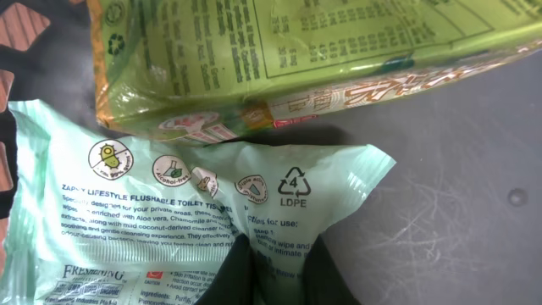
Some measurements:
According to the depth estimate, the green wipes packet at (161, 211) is 0.107 m from the camera.
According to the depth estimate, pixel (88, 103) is 0.119 m from the camera.
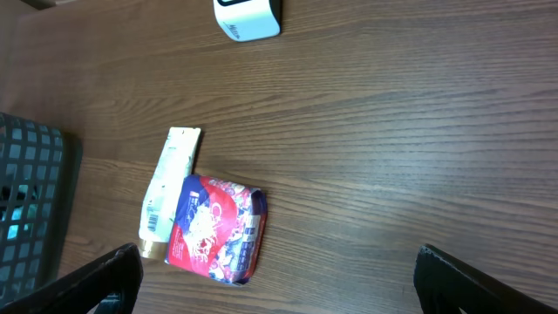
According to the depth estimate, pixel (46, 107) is 0.681 m from the camera.
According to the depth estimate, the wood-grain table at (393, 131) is 0.351 m from the camera.
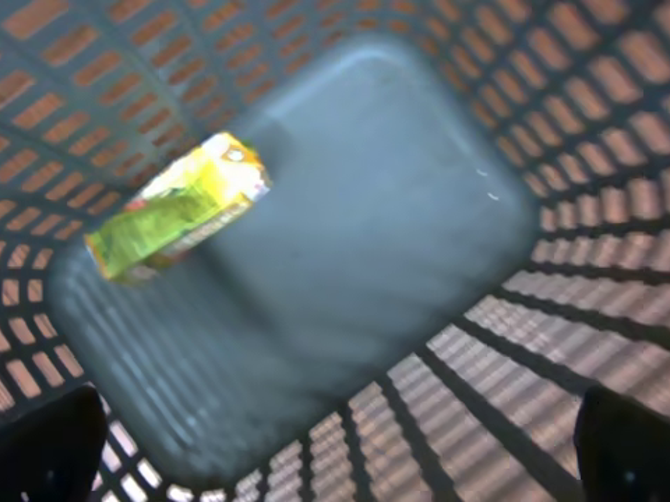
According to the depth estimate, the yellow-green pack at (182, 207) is 0.313 m from the camera.
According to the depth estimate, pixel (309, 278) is 0.361 m from the camera.
